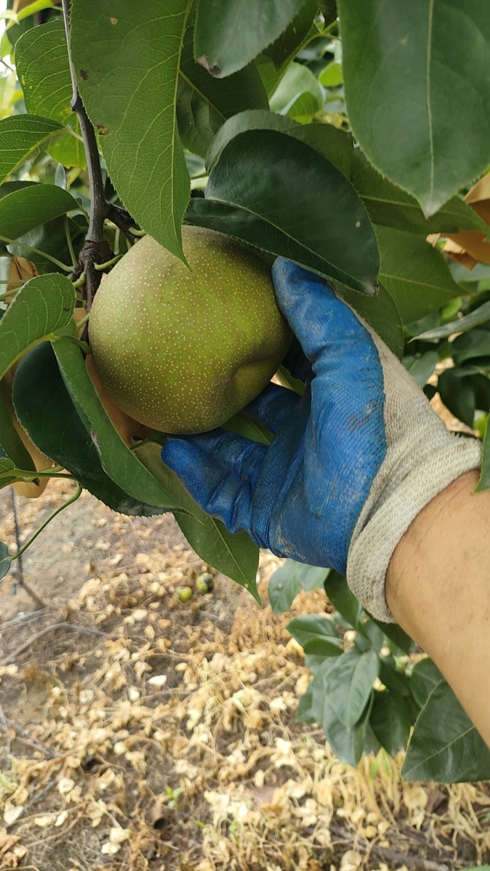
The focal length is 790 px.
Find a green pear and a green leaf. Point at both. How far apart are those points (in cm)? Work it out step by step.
Green pear: pixel (187, 332), depth: about 35.5 cm
Green leaf: pixel (289, 206), depth: about 33.4 cm
Offset across the image: about 6.7 cm
Depth offset = 35.5 - 33.4 = 2.1 cm
Distance = sqrt(offset across the image^2 + depth offset^2) = sqrt(6.7^2 + 2.1^2) = 7.0 cm
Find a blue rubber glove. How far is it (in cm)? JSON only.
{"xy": [329, 449], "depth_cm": 40.2}
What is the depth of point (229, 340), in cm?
36.1
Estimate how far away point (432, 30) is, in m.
0.240
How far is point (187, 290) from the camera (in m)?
0.354
